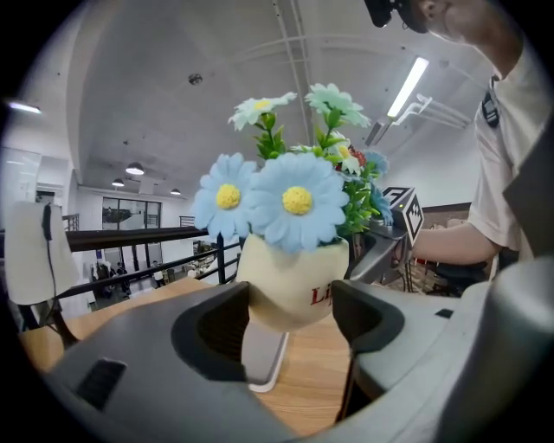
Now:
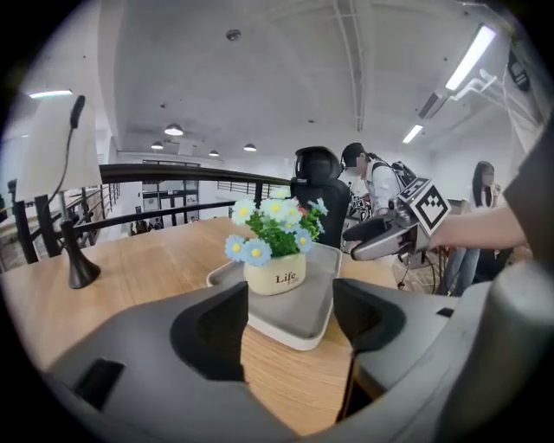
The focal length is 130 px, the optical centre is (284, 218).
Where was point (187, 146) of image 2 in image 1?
[148, 184]
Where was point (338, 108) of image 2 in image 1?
[293, 145]
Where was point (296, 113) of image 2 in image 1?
[255, 152]
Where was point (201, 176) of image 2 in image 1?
[161, 237]
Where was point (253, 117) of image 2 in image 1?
[214, 155]
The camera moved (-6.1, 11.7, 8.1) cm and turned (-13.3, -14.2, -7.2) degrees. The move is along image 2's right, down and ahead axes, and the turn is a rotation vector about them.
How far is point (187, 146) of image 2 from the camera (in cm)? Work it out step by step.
Match in image 1: (148, 184)
Lens distortion: too large to triangulate
Depth by eye ~ 433.0 cm
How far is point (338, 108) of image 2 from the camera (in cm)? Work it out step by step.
Match in image 1: (293, 145)
Lens distortion: too large to triangulate
Depth by eye ~ 294.8 cm
